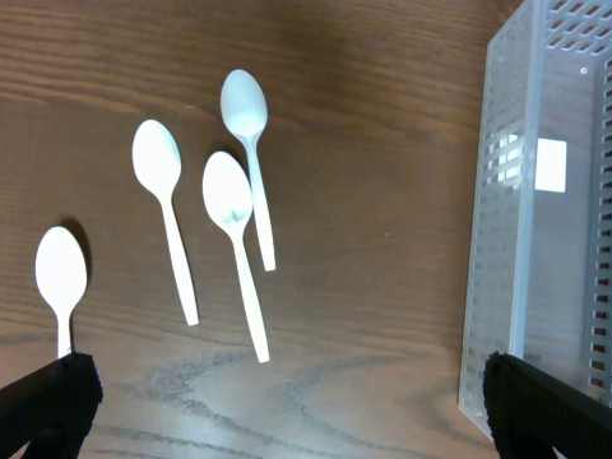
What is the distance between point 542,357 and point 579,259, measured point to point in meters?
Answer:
0.090 meters.
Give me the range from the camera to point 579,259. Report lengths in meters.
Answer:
0.363 meters.
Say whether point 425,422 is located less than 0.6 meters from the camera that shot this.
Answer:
Yes.
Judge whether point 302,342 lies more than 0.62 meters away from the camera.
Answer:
No.
